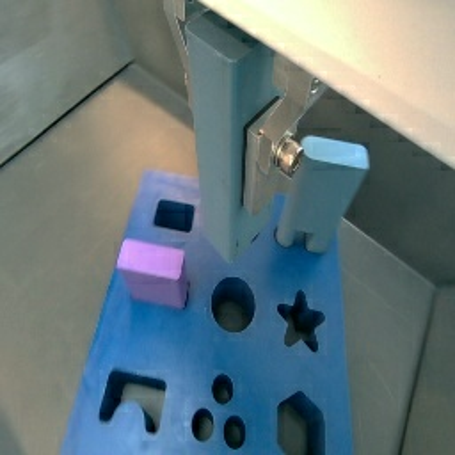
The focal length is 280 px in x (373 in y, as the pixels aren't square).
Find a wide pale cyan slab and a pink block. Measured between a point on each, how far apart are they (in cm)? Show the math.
Wide pale cyan slab: at (326, 187), depth ≈ 23.0 cm
Pink block: at (153, 272), depth ≈ 22.1 cm
Gap across the image ≈ 15.0 cm
Depth gap = 23.0 - 22.1 = 0.9 cm
Total distance = sqrt(gap across the image^2 + depth gap^2) = sqrt(15.0^2 + 0.9^2) = 15.0 cm
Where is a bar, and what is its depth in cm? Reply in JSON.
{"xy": [223, 143], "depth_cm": 12.4}
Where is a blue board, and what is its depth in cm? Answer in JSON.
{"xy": [169, 356], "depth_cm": 24.3}
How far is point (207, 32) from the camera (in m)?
0.104
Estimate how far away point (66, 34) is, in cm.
42.6
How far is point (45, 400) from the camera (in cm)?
26.9
